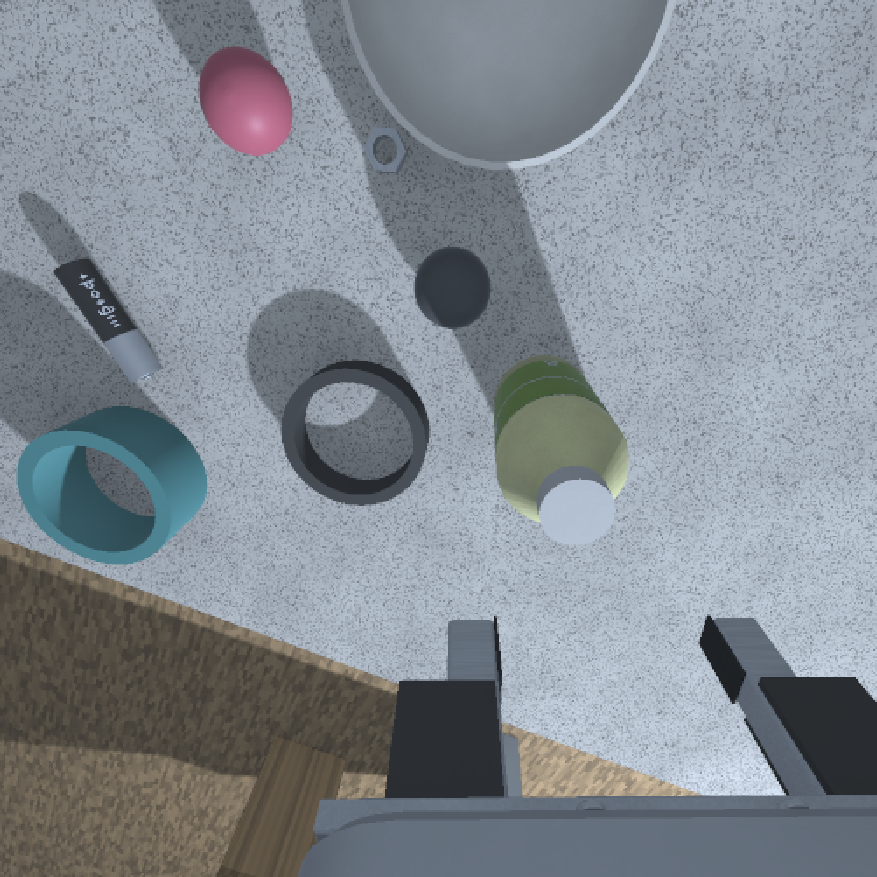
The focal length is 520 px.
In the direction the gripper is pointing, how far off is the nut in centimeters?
21.5
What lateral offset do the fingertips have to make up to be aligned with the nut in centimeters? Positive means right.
-8.3
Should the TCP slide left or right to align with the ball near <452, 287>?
left
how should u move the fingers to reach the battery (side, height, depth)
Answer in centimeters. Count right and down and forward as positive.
(-24.6, -4.6, 20.9)
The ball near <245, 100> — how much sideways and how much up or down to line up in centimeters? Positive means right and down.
(-13.6, -14.7)
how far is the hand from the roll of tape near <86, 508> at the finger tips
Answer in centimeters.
37.3
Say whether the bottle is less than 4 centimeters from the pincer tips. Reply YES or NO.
NO
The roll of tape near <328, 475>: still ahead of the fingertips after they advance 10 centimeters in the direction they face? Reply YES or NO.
YES
